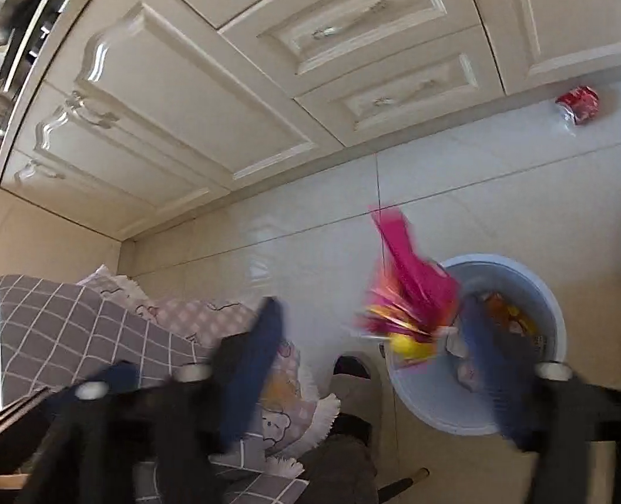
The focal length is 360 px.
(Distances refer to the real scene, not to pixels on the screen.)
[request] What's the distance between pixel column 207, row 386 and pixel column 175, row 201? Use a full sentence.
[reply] As the crow flies, pixel column 207, row 386 to pixel column 175, row 201 is 118.6 cm.
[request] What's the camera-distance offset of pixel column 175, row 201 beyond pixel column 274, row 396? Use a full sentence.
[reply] Pixel column 175, row 201 sits deeper in the scene than pixel column 274, row 396, by 76.9 cm.
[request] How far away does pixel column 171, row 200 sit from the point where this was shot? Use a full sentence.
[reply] The distance between the camera and pixel column 171, row 200 comes out to 116.7 cm.
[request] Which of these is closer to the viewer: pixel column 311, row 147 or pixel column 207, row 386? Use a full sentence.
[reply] In the comparison between pixel column 311, row 147 and pixel column 207, row 386, the closer to the camera is pixel column 207, row 386.
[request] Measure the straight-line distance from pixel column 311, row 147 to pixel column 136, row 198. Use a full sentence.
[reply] Going straight from pixel column 311, row 147 to pixel column 136, row 198 covers 67.4 cm.
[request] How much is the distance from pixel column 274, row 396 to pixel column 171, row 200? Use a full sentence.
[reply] The distance from pixel column 274, row 396 to pixel column 171, row 200 is 94.0 cm.
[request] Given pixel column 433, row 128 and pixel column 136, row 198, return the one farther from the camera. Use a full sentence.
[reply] Of pixel column 433, row 128 and pixel column 136, row 198, the one with the larger depth is pixel column 136, row 198.
